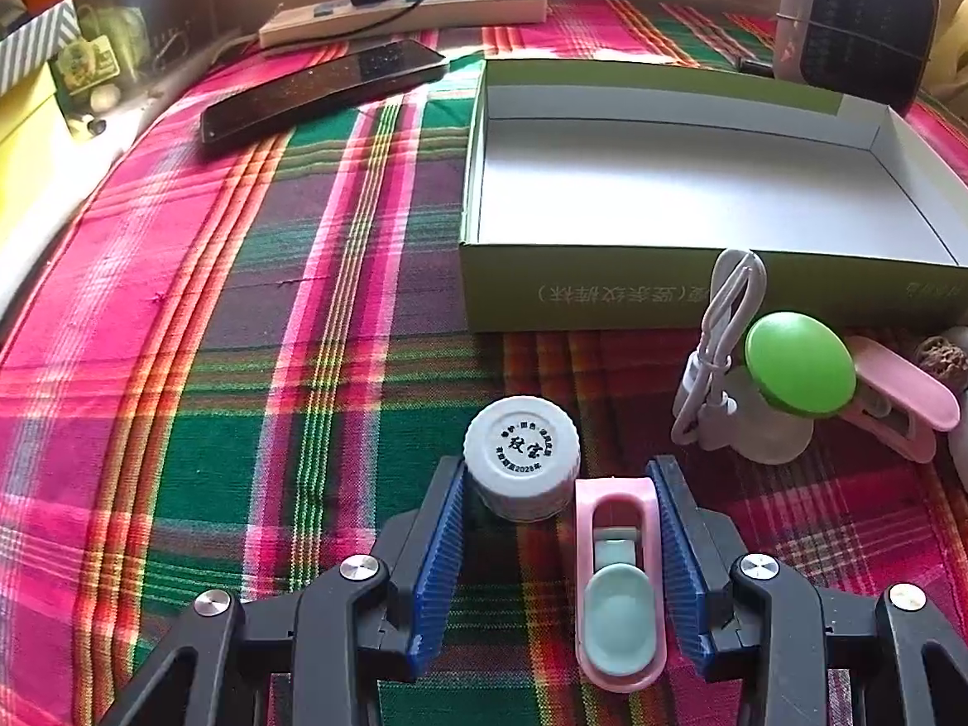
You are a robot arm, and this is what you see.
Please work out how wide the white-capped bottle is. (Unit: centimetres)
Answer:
Approximately 2.6 cm.
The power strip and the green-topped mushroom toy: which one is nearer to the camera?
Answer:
The green-topped mushroom toy.
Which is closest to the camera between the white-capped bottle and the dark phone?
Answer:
The white-capped bottle.
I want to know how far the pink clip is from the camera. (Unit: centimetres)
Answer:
Approximately 9.0 cm.
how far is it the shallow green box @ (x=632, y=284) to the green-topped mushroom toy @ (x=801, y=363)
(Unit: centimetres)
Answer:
Approximately 5.2 cm.
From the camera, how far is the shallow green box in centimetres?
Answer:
Approximately 14.4 cm.
